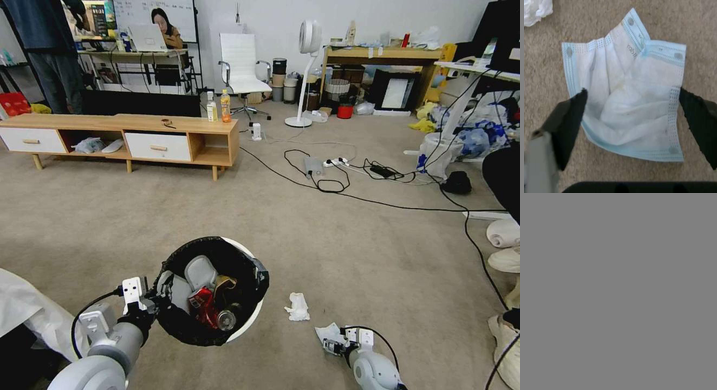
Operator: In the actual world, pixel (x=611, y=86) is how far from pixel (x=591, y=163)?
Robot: 0.060 m
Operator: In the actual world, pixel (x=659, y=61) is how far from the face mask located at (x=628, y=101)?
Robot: 0.040 m
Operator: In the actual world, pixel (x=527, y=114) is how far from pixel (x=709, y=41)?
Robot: 0.205 m
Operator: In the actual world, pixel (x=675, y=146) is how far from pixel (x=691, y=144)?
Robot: 0.016 m
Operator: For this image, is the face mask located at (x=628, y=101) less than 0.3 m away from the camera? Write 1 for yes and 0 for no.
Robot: 1
